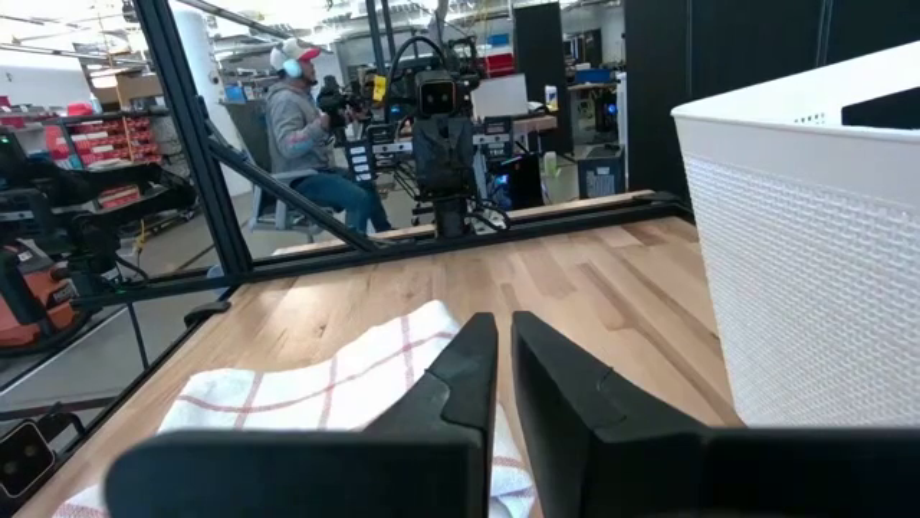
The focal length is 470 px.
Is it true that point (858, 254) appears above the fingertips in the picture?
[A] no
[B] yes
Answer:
[B] yes
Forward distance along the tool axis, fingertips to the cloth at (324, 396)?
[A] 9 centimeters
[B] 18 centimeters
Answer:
[B] 18 centimeters
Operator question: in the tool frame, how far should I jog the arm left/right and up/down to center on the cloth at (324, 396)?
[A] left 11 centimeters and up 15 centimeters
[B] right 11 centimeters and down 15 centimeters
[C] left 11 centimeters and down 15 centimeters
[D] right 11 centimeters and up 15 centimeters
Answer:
[C] left 11 centimeters and down 15 centimeters
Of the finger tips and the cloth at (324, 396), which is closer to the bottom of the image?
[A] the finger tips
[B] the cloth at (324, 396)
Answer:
[B] the cloth at (324, 396)
